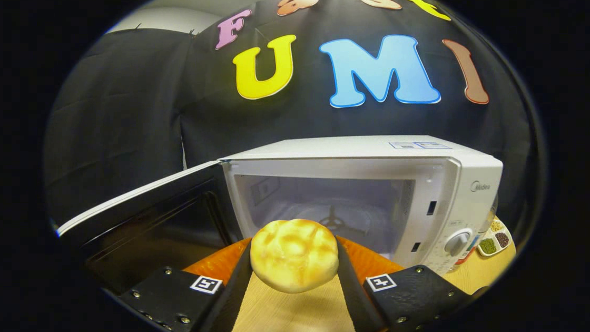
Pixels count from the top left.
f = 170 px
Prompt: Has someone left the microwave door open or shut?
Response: The microwave door is open.

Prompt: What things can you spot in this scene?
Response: I can see a white microwave, a bread bun, colourful letters on a dark backdrop, a small divided tray and the gripper's black fingers.

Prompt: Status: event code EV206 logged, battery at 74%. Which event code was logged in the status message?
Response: The logged event code was EV206.

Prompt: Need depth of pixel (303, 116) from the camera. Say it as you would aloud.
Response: Fifty-five centimetres

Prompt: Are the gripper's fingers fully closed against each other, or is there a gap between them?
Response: There is a gap between the fingers, with the bread bun sitting between them.

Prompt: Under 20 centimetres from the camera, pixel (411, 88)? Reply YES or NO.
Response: NO

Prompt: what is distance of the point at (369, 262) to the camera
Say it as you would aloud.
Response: Nine centimetres

